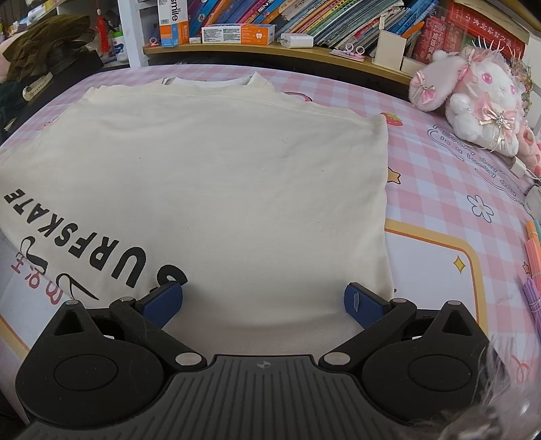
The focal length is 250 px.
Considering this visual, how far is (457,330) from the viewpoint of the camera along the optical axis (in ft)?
0.20

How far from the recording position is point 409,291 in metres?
0.15

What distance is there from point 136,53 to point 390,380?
68.0cm

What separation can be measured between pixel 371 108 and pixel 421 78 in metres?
0.13

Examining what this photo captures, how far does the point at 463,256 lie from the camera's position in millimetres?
171

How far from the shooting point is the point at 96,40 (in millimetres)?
493

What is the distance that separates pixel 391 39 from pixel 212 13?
377mm

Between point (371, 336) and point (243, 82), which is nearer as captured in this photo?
point (371, 336)

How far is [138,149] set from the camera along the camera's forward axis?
0.810 feet

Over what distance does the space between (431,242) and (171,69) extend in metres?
0.53

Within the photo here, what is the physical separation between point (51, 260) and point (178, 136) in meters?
0.18

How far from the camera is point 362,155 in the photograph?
23.8cm

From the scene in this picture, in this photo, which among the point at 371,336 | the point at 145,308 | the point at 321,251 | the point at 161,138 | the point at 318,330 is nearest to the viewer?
the point at 371,336

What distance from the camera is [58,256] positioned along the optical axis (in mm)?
164

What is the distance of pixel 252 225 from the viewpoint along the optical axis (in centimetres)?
18.5

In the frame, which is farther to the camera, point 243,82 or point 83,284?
point 243,82

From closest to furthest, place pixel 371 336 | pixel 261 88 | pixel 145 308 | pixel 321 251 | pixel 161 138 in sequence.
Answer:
pixel 371 336 < pixel 145 308 < pixel 321 251 < pixel 161 138 < pixel 261 88

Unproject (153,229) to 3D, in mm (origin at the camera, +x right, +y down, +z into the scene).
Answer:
(-84, 2, 182)

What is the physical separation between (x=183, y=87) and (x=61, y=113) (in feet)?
0.92

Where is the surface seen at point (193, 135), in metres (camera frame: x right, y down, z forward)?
(-0.077, -0.101, 0.260)

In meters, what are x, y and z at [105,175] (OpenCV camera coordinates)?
(-0.164, -0.053, 0.222)

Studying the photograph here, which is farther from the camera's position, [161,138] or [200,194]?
[161,138]

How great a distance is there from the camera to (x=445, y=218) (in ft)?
0.64
